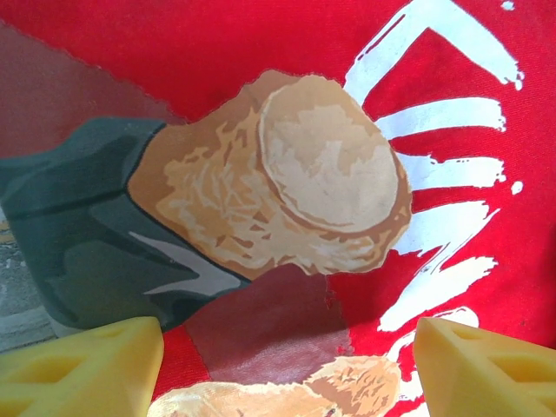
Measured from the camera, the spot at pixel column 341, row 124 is 9.1 cm away.
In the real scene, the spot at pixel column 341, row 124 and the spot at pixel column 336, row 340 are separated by 6.7 cm, point to point.
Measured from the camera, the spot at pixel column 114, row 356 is 7.0 cm away.
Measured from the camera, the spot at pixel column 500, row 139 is 10.6 cm away.
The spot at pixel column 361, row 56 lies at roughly 8.9 cm from the camera.
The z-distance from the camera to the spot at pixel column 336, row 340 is 10.8 cm.
